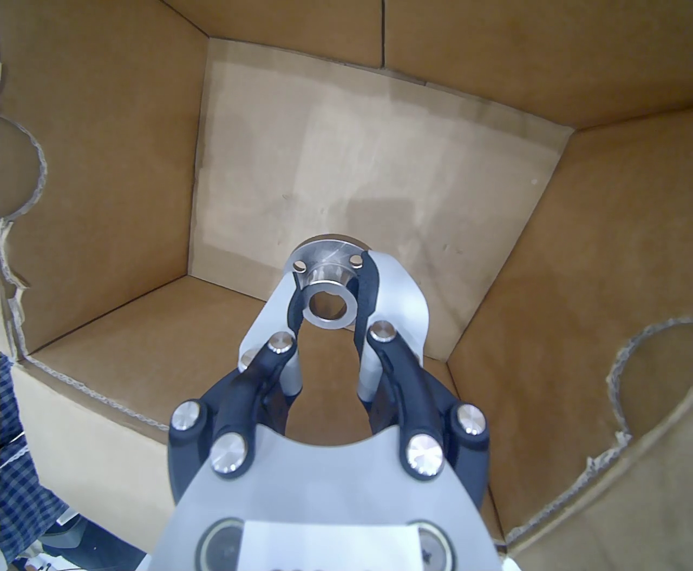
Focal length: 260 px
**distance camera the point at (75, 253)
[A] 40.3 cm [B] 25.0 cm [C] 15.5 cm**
[C] 15.5 cm

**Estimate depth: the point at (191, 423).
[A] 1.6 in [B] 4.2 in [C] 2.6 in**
[C] 2.6 in

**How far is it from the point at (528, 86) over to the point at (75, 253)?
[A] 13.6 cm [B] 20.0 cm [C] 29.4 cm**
[C] 29.4 cm

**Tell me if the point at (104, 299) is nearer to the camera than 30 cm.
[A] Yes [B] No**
[A] Yes

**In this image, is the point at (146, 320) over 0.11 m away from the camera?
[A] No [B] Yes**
[B] Yes

